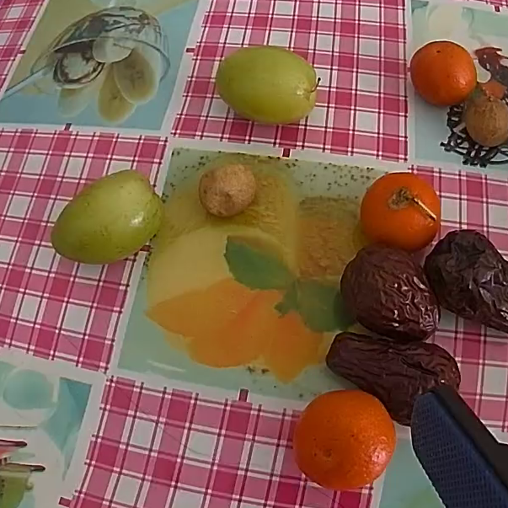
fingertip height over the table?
roughly 91mm
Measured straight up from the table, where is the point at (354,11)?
roughly 0mm
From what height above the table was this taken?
roughly 222mm
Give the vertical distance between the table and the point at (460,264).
roughly 30mm
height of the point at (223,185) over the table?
roughly 21mm
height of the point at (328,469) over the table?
roughly 27mm
